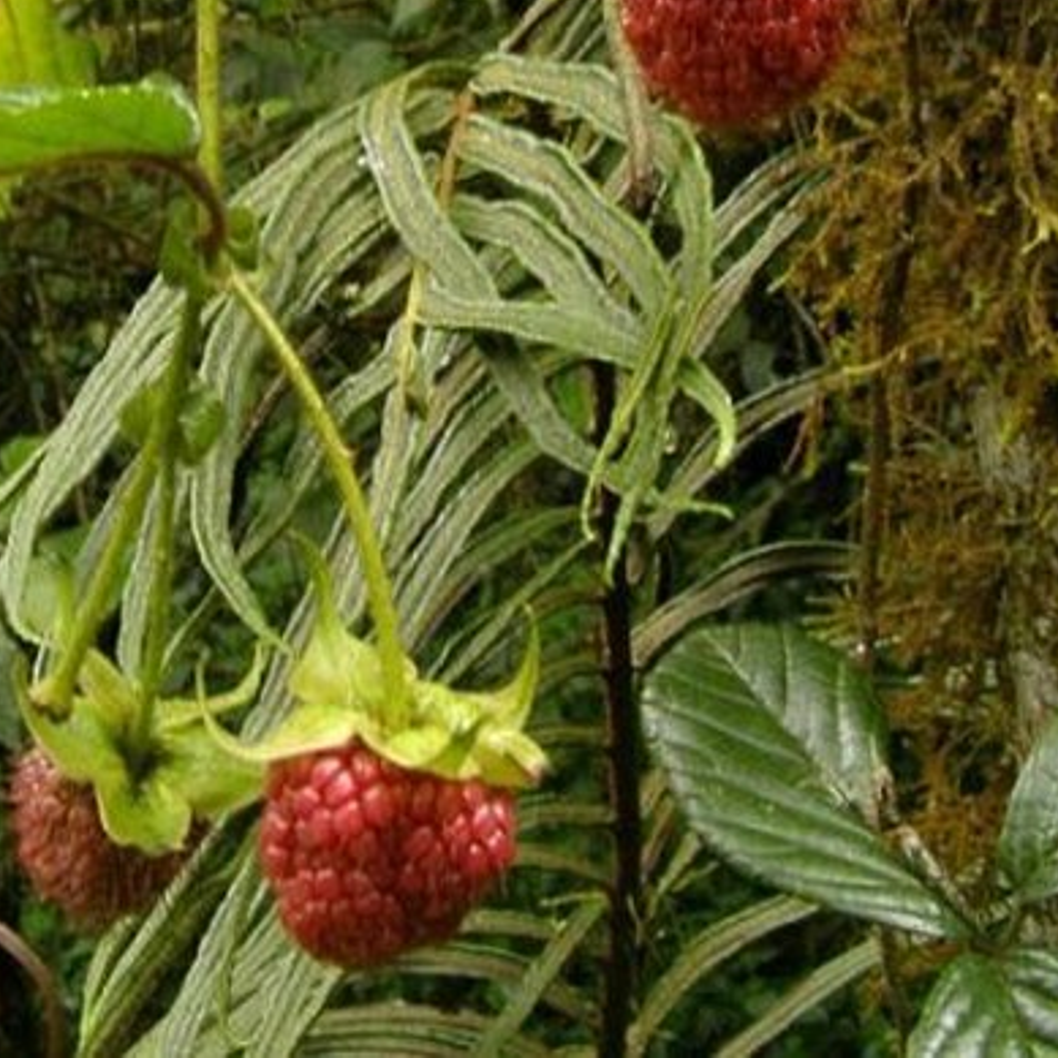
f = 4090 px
Q: The green stem at column 346, row 490 — depth?
A: About 43.0 centimeters.
Q: The red raspberry fruit at column 741, row 1 — depth?
A: About 46.8 centimeters.
Q: The surface at column 969, row 232 — depth?
A: About 57.2 centimeters.
Q: The surface at column 550, row 248 — depth?
A: About 52.6 centimeters.
Q: The surface at column 1002, row 493 — depth?
A: About 57.4 centimeters.
Q: The surface at column 692, row 716 — depth?
A: About 51.5 centimeters.
